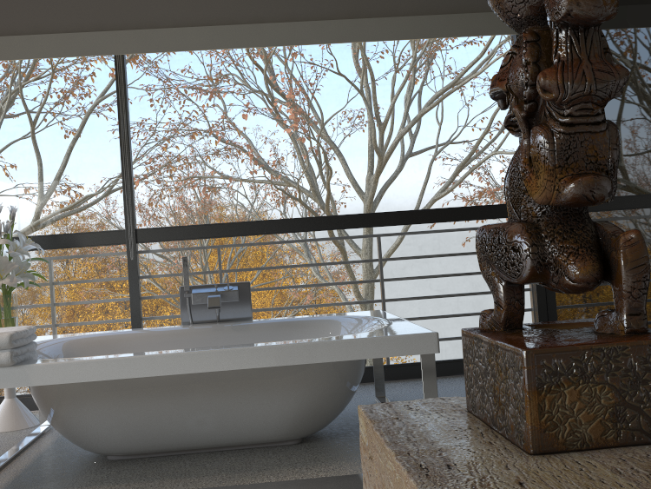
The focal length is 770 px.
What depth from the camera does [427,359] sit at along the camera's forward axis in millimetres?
3039

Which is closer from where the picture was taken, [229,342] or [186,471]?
[186,471]

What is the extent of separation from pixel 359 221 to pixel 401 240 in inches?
551

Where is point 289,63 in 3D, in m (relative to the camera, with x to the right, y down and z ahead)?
(-0.33, -1.64, 6.95)

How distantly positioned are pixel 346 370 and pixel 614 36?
2149 millimetres

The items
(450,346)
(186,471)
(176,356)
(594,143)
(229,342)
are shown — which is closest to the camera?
(594,143)

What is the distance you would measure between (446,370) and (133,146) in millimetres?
3359

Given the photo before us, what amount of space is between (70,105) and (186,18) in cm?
244

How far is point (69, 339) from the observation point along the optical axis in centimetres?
397

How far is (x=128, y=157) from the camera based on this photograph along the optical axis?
4806mm

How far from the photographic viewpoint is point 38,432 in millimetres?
4001

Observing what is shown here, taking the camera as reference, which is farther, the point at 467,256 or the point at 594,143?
the point at 467,256

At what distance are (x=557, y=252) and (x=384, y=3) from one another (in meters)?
4.65

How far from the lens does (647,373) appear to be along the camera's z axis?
536 mm

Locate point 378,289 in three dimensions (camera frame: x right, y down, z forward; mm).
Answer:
(462, 391, 6692)

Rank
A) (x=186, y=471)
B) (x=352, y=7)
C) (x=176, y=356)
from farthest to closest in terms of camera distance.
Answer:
(x=352, y=7) > (x=186, y=471) > (x=176, y=356)

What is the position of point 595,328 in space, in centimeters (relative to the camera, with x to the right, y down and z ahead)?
(21, 6, 59)

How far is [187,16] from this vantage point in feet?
15.9

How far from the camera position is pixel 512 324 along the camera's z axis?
64cm

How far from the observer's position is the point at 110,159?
6.70m

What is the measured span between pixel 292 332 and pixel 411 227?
9.21 ft

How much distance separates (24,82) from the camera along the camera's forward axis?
17959 mm

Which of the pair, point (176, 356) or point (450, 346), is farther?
point (450, 346)
